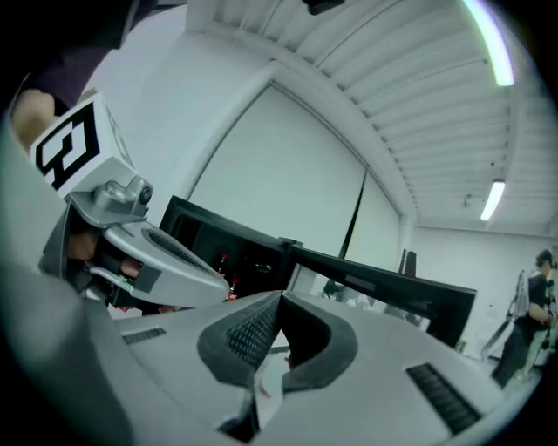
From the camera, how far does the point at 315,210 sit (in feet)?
4.493

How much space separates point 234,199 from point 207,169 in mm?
310

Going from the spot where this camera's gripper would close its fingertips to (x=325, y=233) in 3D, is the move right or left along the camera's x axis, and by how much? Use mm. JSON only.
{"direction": "right", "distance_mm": 515}

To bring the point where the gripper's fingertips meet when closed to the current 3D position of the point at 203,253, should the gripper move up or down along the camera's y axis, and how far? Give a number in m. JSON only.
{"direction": "down", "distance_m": 0.087}

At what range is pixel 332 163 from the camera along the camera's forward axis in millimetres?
1431

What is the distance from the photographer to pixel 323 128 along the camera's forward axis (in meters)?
1.336

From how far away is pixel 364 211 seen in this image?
1.774m

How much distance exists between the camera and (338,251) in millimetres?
1606

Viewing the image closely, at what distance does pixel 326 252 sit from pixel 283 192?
2.859ft

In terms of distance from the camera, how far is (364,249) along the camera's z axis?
181.6 cm

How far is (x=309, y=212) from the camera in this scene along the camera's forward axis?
1334mm

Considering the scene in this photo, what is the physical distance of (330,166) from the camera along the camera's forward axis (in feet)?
4.646

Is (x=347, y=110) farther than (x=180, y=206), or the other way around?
(x=347, y=110)

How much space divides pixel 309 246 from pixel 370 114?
74.19 inches

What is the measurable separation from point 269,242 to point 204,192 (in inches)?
30.57

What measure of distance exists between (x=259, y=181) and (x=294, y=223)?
50.8cm

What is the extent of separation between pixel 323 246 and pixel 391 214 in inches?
77.02

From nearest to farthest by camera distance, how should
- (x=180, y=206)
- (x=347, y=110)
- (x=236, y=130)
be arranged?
(x=180, y=206), (x=236, y=130), (x=347, y=110)

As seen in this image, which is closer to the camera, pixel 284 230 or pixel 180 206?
pixel 180 206

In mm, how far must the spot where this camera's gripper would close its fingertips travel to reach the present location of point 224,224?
261

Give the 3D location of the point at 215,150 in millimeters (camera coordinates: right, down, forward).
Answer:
(-505, -568, 873)

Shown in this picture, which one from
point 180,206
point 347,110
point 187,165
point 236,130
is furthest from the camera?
point 347,110

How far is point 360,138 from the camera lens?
137.8 cm

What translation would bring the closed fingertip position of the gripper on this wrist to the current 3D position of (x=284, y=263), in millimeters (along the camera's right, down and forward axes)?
(16, 62, 266)

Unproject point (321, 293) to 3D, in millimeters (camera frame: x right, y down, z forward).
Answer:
(531, 925, 1608)

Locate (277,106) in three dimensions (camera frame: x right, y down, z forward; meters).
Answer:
(-0.039, -1.191, 1.073)

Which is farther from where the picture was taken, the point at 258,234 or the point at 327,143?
the point at 327,143
